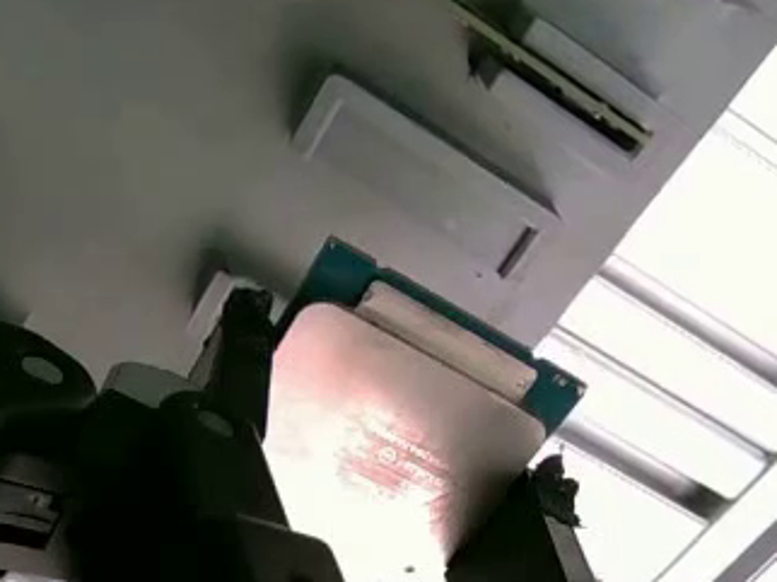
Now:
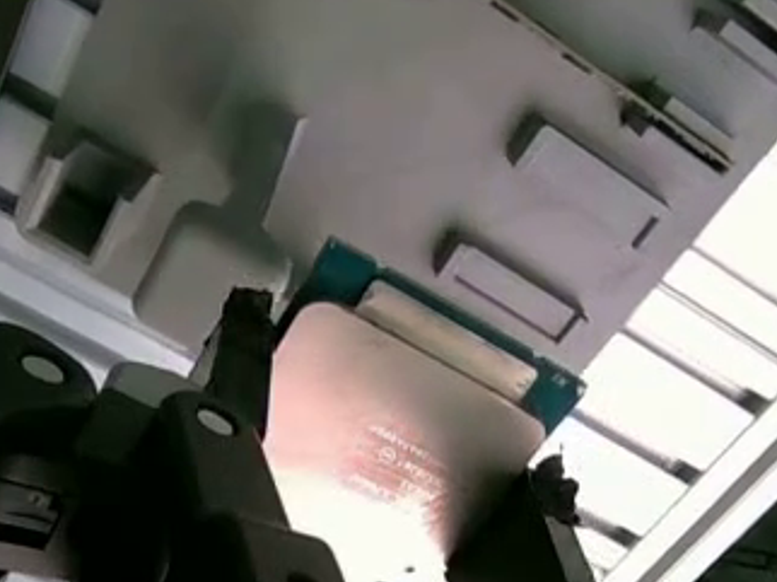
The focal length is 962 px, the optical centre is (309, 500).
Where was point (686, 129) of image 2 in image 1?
[568, 77]
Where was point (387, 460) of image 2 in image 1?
moved
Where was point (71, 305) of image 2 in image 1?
out of view
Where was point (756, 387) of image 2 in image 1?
[709, 481]
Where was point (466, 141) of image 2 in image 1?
[222, 104]
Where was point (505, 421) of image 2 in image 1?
moved
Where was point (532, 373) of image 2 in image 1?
moved
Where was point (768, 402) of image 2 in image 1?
[727, 501]
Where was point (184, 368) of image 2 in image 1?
out of view
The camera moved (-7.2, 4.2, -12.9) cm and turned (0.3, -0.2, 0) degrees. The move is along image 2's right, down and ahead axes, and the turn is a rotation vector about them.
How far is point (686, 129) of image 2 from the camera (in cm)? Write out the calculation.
Same point in image 1: (568, 77)
Lens distortion: small
Corrected for the turn = (568, 77) rotated by (-0.3, 0.2, 0) degrees = (571, 83)
Disparity in x = 571 - 686 = -115 px
Pixels from centre = 571 - 309 = 262 px
Depth = (focal length * move right - pixels from centre * move ahead) / disparity = (962 * (-7.2) - 262 * (-12.9)) / (-115) = (-6926.4 - (-3379.8)) / (-115) = -3546.6 / (-115) = 30.8 cm
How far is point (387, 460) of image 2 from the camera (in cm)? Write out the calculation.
Same point in image 1: it moved, so can't triangulate
Estimated depth ~ 14.5 cm
